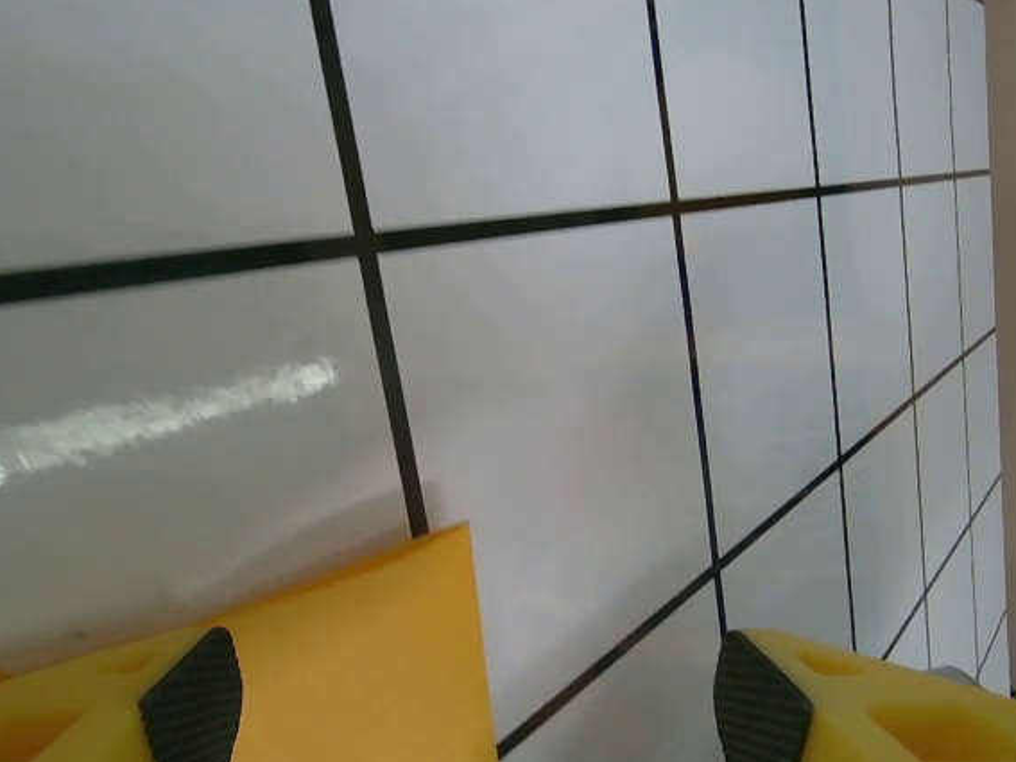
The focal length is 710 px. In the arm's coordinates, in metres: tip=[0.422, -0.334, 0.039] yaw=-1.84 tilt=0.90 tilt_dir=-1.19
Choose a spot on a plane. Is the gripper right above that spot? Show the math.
Plane: pixel (366, 684)
Spot straight below the gripper: (354, 619)
Gap right in the image ≈ 0.003 m
Gap up in the image ≈ -0.011 m
Image right, in the arm's axes = (cos(yaw), sin(yaw)) = (cos(-1.84), sin(-1.84)) = (-0.266, -0.964)
Image up, in the arm's axes = (-sin(yaw), cos(yaw)) = (0.964, -0.266)
Move = gap right · image right + gap up · image up = 0.003 · (-0.266, -0.964) + (-0.011) · (0.964, -0.266) = (-0.011, 0.000) m
Target = tip + move = (0.422, -0.334) + (-0.011, 0.000) = (0.411, -0.334) m
Distance to move = √((-0.011)² + 0.000²) = 0.011 m
Lined up (within 0.02 m)? 0.011 < 0.02, so yes
